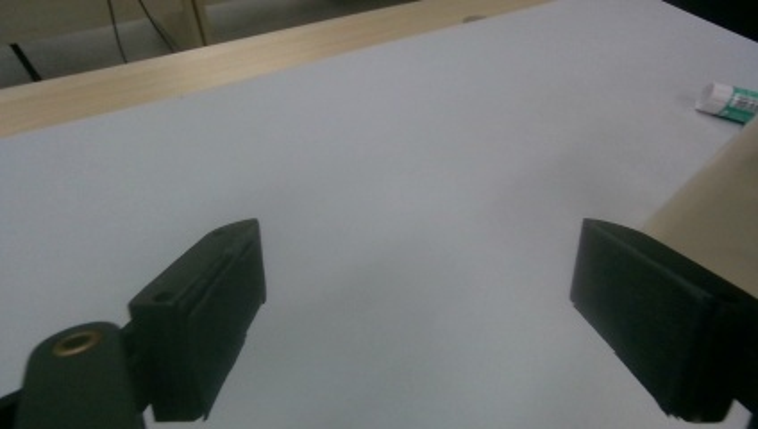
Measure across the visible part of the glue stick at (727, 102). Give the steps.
Physical size ≈ 2.6 cm
Edges: (724, 117), (731, 86)
Apparent size = √((731 - 724)² + (117 - 86)²) = 32 px
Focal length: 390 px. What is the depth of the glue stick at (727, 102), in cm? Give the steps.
Depth = focal length × physical size / apparent size = 390 × 2.6 / 32 = 31.7 cm
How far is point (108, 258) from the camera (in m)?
0.205
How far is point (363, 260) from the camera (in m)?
0.220
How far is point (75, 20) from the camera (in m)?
1.036
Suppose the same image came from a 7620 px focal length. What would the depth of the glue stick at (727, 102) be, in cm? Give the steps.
Depth = focal length × physical size / apparent size = 7620 × 2.6 / 32 = 619.1 cm
